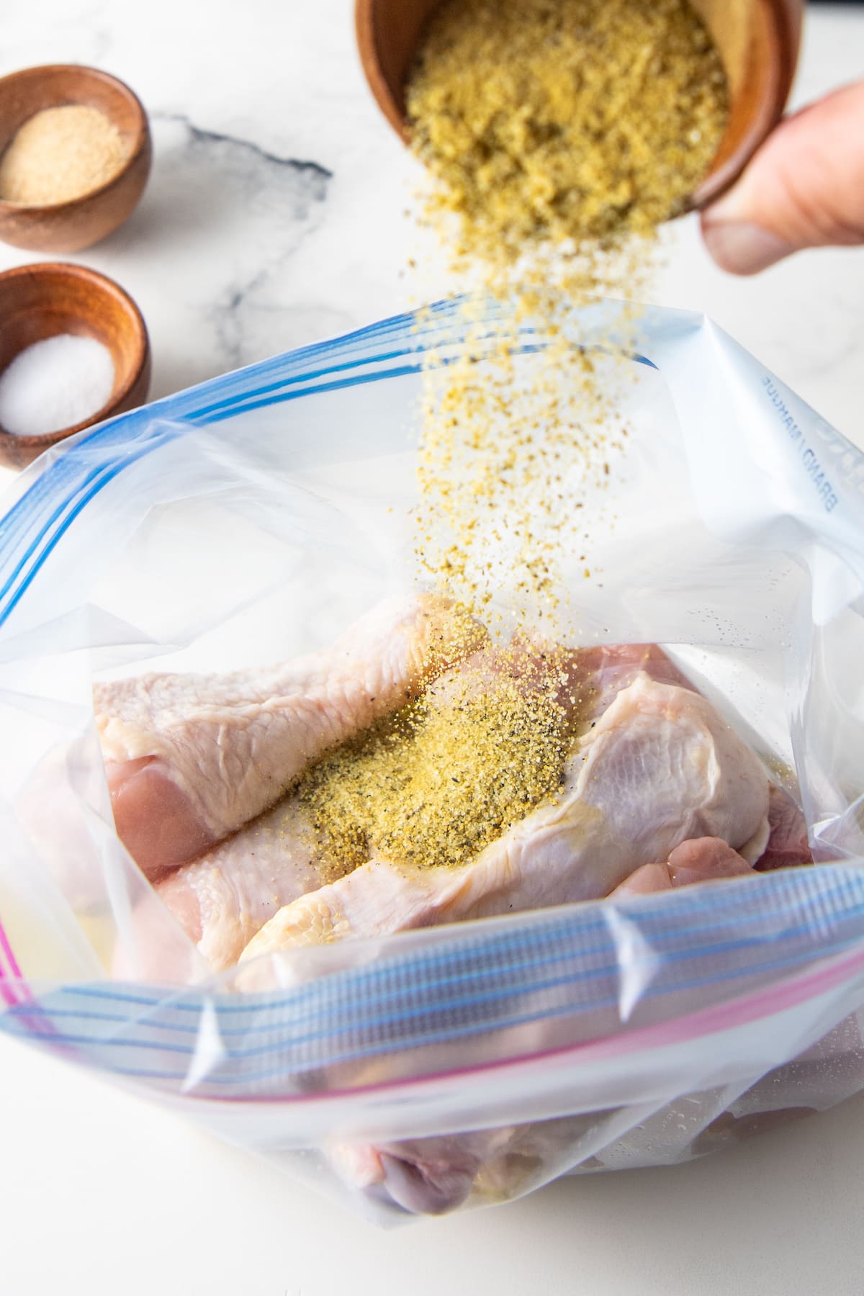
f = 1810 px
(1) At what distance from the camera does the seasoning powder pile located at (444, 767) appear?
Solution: ~41.6 centimetres
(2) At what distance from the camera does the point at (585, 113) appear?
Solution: ~33.6 centimetres
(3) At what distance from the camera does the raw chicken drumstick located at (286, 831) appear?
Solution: ~42.0 centimetres
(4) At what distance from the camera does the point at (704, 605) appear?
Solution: ~45.2 centimetres
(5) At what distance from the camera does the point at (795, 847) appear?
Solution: ~42.5 centimetres
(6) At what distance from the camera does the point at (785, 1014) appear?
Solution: ~33.3 centimetres
